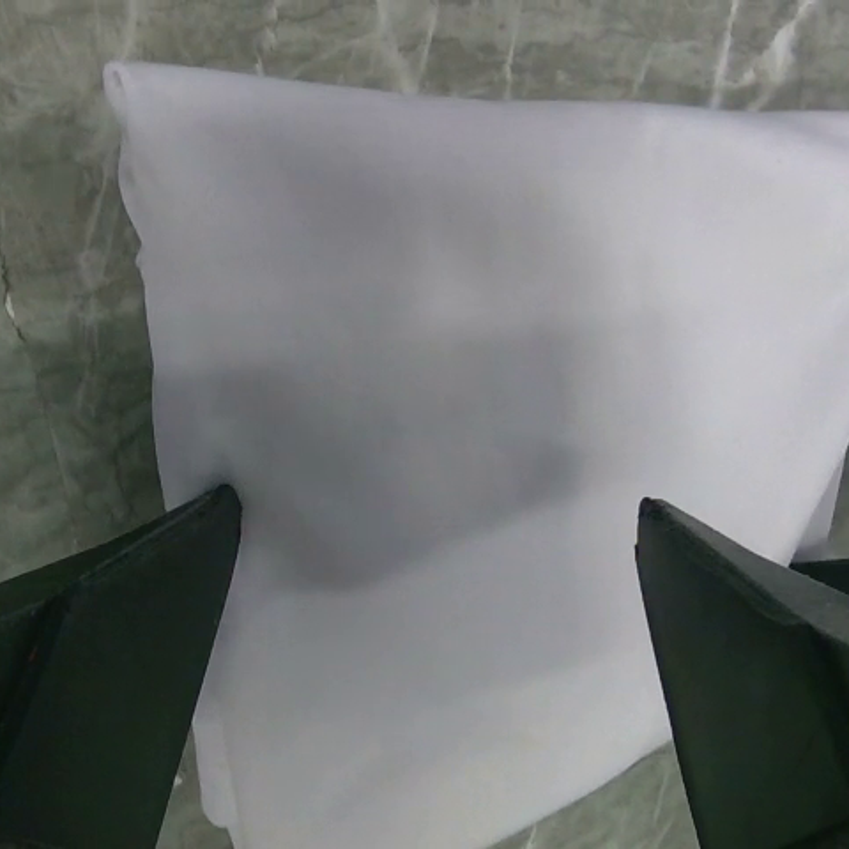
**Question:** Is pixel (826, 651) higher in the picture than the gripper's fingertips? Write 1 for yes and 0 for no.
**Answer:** 0

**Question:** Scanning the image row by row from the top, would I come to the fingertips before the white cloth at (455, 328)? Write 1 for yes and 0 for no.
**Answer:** 0

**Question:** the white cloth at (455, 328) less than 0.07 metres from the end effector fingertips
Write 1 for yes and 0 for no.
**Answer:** 1

